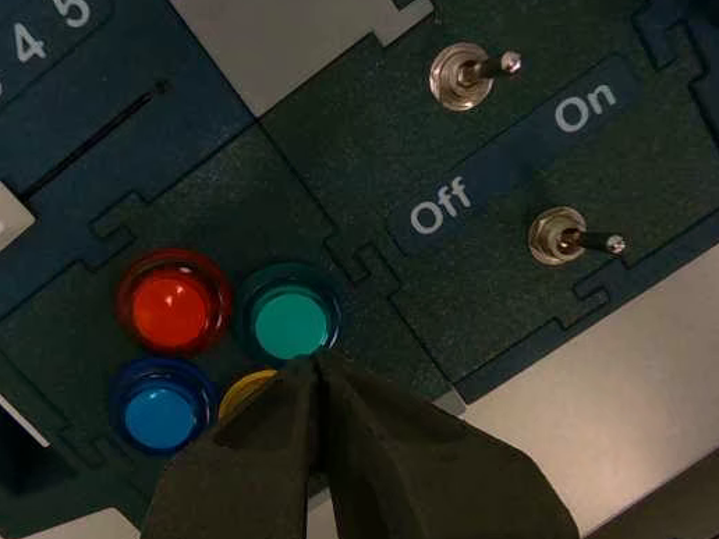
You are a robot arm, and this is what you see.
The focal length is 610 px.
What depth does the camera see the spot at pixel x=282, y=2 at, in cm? 14.9
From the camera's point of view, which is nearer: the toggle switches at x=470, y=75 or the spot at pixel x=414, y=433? spot at pixel x=414, y=433
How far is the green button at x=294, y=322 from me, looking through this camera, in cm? 16.6
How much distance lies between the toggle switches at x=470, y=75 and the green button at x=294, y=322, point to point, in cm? 7.9
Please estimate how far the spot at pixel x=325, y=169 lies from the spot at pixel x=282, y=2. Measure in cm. 4.3
